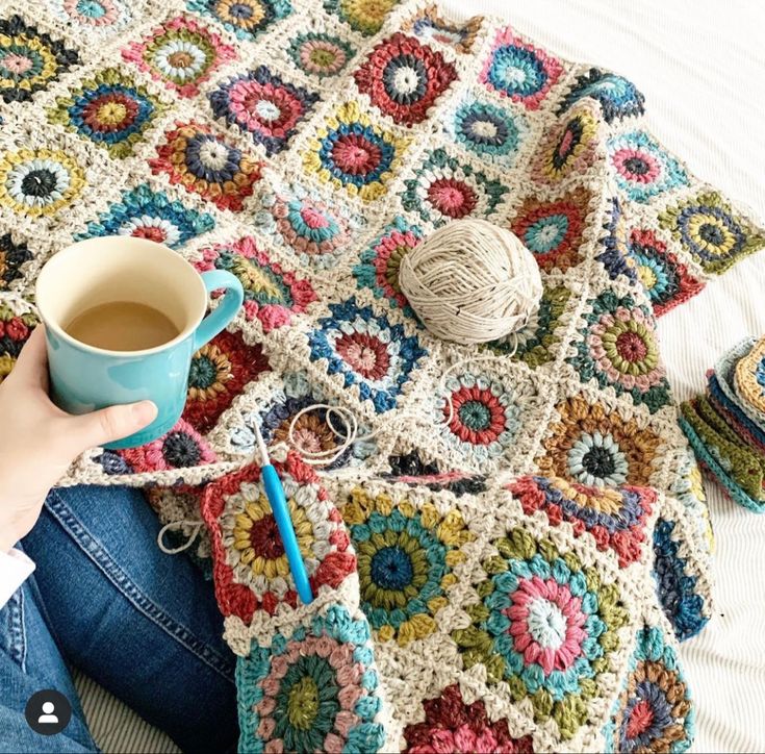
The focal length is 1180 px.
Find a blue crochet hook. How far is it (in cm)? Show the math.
Location: (284, 522)
Edges: (255, 426), (307, 603)
Size in the image = sqrt((307 - 255)**2 + (603 - 426)**2) = 184 px
True size ~ 10.6 cm
Depth = focal length * true size / size in the image = 1180 * 10.6 / 184 = 68.0 cm
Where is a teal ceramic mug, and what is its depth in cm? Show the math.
Location: (134, 285)
Edges: (107, 446), (157, 244)
Size in the image = sqrt((157 - 107)**2 + (446 - 244)**2) = 208 px
True size ~ 11.0 cm
Depth = focal length * true size / size in the image = 1180 * 11.0 / 208 = 62.4 cm
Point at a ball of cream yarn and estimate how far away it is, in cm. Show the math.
Location: (472, 281)
Edges: (399, 272), (541, 291)
Size in the image = sqrt((541 - 399)**2 + (291 - 272)**2) = 143 px
True size ~ 9.7 cm
Depth = focal length * true size / size in the image = 1180 * 9.7 / 143 = 80.0 cm
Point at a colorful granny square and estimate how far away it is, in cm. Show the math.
Location: (518, 613)
Edges: (510, 528), (579, 728)
Size in the image = sqrt((579 - 510)**2 + (728 - 528)**2) = 212 px
True size ~ 12.0 cm
Depth = focal length * true size / size in the image = 1180 * 12.0 / 212 = 66.8 cm
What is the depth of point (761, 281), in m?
0.939
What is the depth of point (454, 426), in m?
0.805
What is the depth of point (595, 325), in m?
0.837
